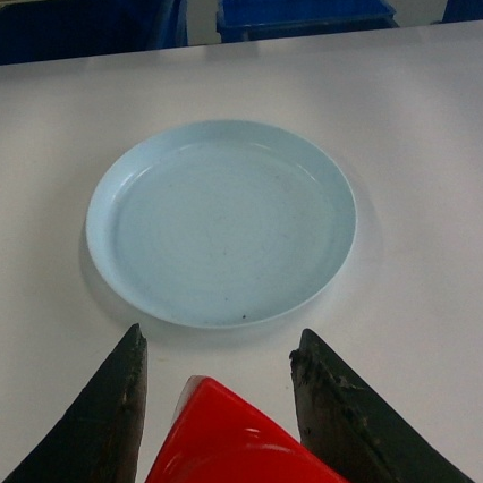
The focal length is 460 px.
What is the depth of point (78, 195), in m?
0.372
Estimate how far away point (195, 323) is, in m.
0.278
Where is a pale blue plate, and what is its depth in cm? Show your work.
Location: (222, 222)
Edges: (85, 224), (355, 224)
Span in the image = 355 − 85 = 270 px
Actual span ≈ 18.6 cm
Depth = focal length × actual span / span in the image = 460 × 18.6 / 270 = 31.7 cm
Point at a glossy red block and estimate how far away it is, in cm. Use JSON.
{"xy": [234, 455], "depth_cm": 6.6}
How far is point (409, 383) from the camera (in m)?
0.255
